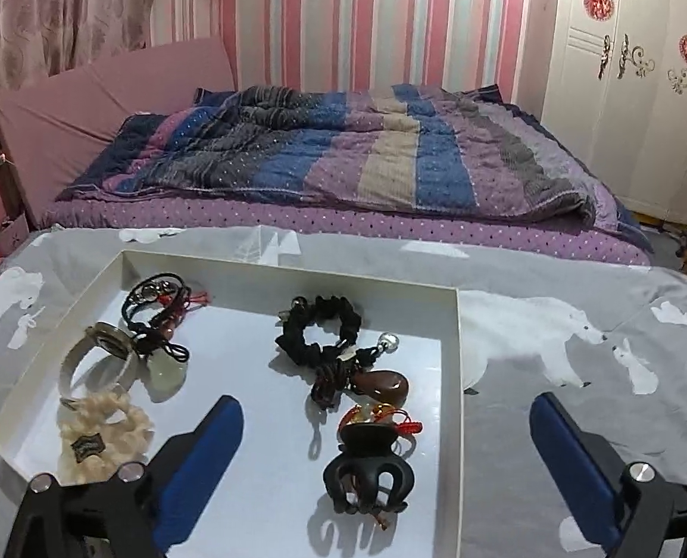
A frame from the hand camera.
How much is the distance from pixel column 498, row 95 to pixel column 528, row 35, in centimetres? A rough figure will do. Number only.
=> 54
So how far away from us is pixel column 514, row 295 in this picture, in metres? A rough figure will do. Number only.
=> 0.32
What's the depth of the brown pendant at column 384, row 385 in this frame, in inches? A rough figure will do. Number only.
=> 9
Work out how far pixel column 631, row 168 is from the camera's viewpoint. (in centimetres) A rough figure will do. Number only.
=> 184
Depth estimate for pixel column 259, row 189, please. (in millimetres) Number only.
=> 1050
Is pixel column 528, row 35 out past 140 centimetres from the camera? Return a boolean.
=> true
